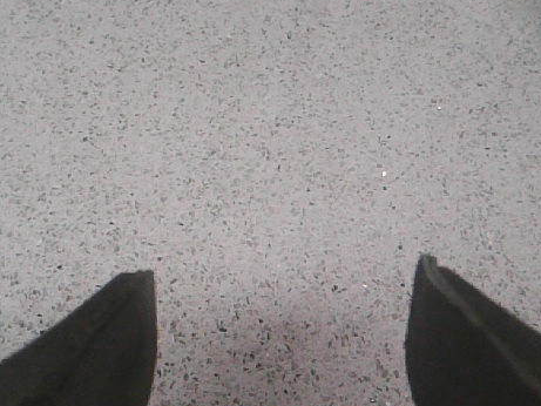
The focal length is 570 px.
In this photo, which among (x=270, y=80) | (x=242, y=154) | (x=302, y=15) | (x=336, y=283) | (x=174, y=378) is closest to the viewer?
(x=174, y=378)

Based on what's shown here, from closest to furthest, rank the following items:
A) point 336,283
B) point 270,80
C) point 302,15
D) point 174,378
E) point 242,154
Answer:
1. point 174,378
2. point 336,283
3. point 242,154
4. point 270,80
5. point 302,15

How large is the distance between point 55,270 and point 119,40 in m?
0.140

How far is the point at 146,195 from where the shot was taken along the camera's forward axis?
296mm

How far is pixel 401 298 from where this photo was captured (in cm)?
28.2

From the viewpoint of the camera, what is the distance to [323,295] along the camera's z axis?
28.0 centimetres

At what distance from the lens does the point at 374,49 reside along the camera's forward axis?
13.54 inches

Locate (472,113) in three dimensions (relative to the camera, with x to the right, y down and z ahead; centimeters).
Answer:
(11.7, -5.2, 32.9)

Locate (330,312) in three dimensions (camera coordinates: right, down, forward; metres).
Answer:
(0.029, 0.052, 0.277)

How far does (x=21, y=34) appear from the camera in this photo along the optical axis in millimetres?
334

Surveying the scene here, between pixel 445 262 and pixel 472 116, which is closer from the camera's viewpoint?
pixel 445 262

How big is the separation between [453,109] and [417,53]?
0.044 metres

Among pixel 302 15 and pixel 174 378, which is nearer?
pixel 174 378

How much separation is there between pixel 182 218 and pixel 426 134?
14.3cm

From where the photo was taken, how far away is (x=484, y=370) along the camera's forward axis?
8.7 centimetres

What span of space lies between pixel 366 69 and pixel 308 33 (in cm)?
4.3

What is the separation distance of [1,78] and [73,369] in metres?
0.284

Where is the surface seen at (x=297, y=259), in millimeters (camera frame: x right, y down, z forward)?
(13, 28, 287)

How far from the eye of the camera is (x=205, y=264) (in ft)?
0.929

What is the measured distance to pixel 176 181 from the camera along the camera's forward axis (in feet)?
0.986

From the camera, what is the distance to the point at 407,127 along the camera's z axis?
32.2 cm

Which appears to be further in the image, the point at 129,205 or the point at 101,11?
the point at 101,11

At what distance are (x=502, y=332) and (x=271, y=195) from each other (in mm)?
217
